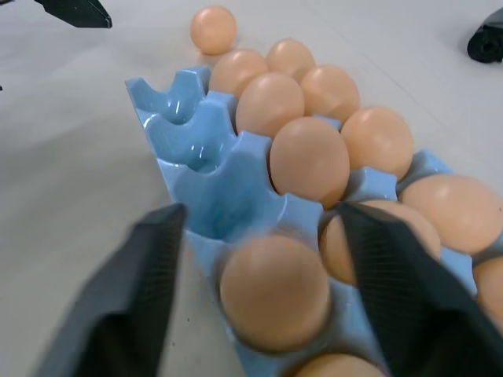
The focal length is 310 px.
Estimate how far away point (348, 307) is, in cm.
10.5
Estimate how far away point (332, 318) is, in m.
0.104
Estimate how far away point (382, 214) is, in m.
0.085
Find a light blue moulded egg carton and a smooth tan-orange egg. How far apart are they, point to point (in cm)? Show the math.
Light blue moulded egg carton: at (205, 184), depth ~ 15.5 cm
Smooth tan-orange egg: at (275, 292), depth ~ 9.9 cm
Difference across the image ~ 4.6 cm
Depth difference = 15.5 - 9.9 = 5.6 cm
Straight-line distance = sqrt(difference across the image**2 + depth difference**2) = sqrt(4.6**2 + 5.6**2) = 7.2 cm
